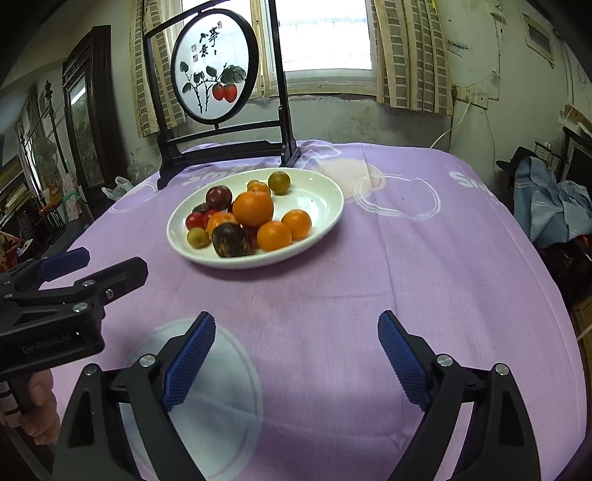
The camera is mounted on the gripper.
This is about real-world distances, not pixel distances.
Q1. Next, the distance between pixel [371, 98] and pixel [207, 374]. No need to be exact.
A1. About 112 centimetres apart.

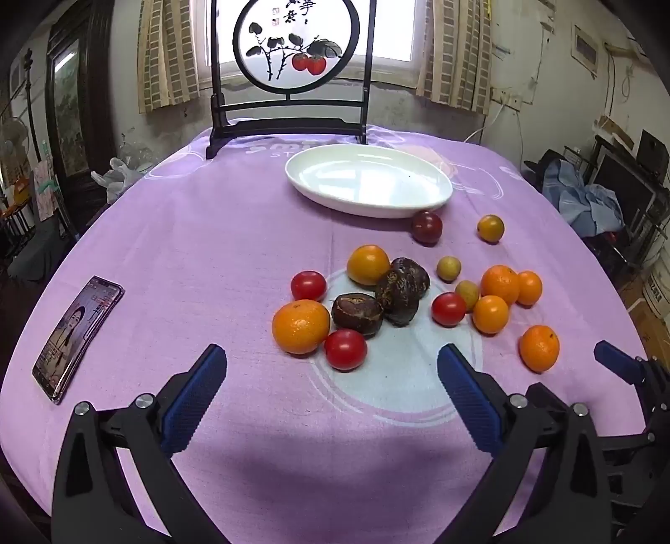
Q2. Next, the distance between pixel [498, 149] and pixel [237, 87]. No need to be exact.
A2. About 132 centimetres apart.

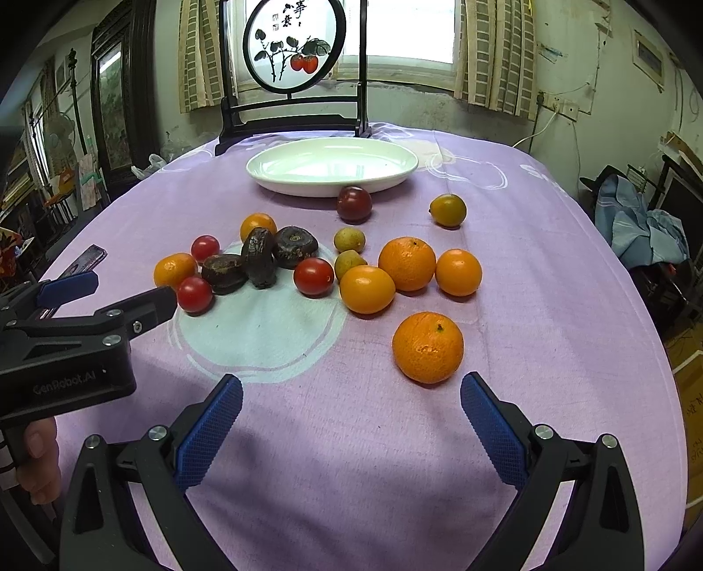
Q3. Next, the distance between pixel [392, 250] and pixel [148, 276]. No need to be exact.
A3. About 25 centimetres apart.

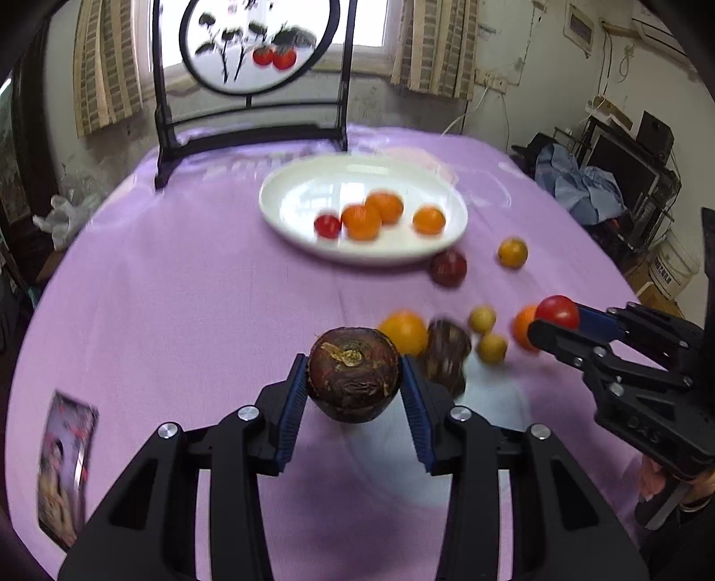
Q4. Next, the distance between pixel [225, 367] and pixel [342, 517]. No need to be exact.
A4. About 14 centimetres apart.

